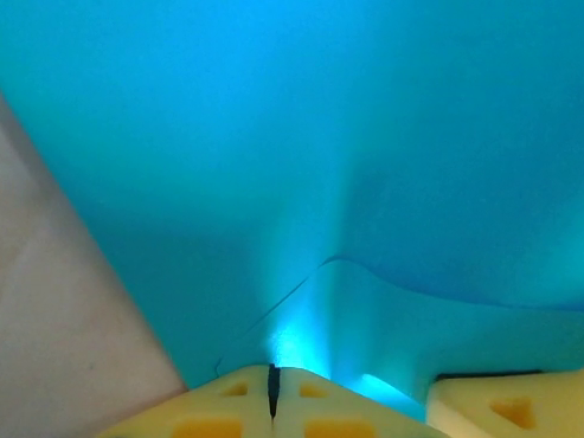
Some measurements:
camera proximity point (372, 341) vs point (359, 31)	point (359, 31)
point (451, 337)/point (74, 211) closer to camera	point (74, 211)
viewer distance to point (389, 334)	9.6 centimetres
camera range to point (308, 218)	7.8 centimetres
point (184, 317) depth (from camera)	7.3 centimetres
